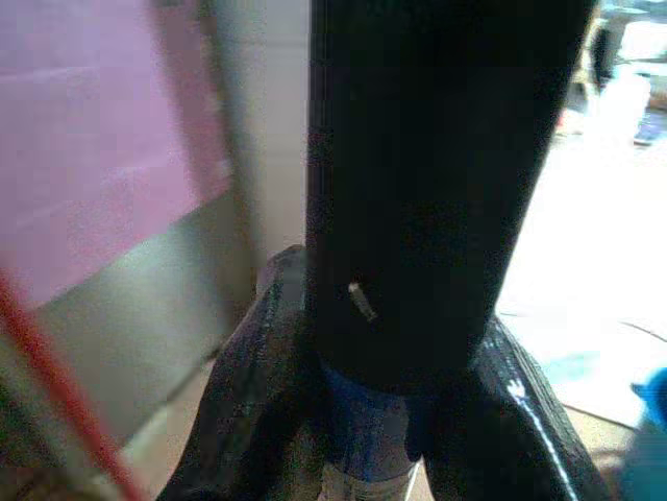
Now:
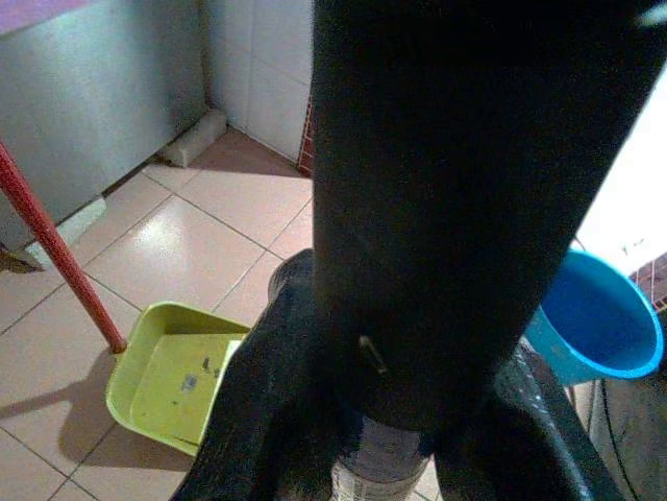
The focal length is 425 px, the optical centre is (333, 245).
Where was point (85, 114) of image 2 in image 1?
[150, 326]
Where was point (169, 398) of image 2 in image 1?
out of view
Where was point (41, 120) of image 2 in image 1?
[111, 341]
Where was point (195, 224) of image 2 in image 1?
hidden
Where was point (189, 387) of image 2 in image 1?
out of view
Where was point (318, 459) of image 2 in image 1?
on the gripper
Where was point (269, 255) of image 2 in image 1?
hidden
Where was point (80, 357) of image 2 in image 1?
out of view
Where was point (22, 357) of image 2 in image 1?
out of view
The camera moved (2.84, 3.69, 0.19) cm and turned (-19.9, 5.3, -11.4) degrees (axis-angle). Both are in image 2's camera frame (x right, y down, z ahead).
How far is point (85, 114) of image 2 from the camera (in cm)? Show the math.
In image 1: (150, 326)
Lens distortion: small
With the camera's turn undone = (150, 326) rotated by (19.9, -5.3, 11.4) degrees = (101, 134)
Parallax in y = 134 − 114 = 20 px
Pixels from centre = 134 − 245 = -111 px
Depth = (focal length × move down − pixels from centre × move ahead) / parallax = (425 × 3.69 − (-111) × 0.19) / 20 = (1568.25 − (-21.09)) / 20 = 1589.34 / 20 = 79.5 cm
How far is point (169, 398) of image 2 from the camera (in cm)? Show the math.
In image 1: out of view, so can't triangulate
Depth by eye ≈ 80.4 cm
